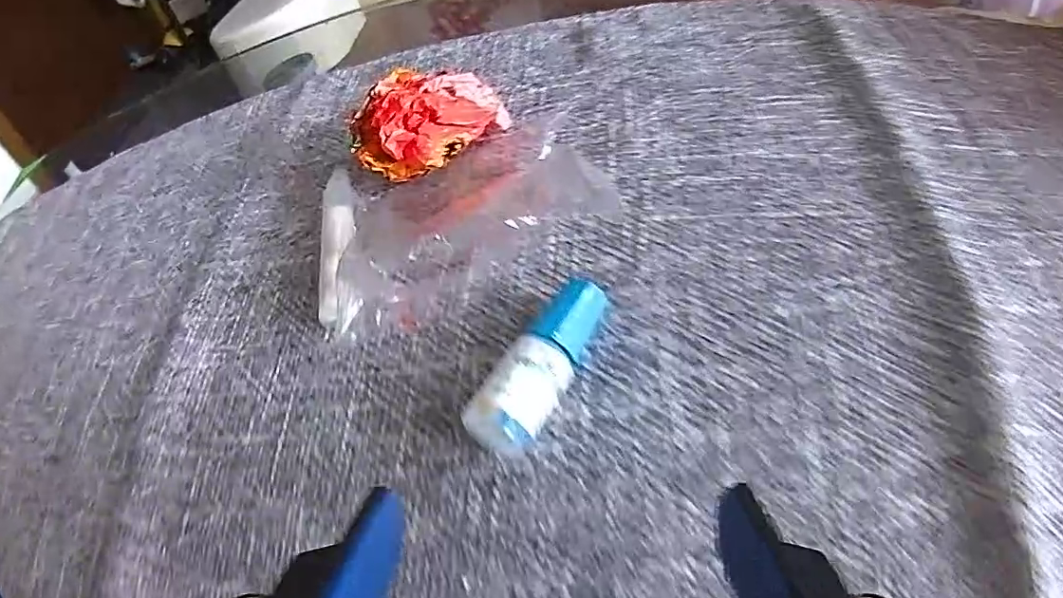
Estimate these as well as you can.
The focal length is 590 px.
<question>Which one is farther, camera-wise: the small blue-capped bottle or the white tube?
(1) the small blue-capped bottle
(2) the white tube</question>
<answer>2</answer>
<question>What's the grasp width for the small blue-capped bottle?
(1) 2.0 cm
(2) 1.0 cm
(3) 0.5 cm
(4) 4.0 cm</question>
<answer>1</answer>
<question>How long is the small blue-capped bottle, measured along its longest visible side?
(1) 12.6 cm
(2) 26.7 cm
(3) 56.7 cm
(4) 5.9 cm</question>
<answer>4</answer>
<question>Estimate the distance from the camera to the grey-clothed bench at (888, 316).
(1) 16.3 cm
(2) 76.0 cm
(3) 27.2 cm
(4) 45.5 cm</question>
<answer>1</answer>
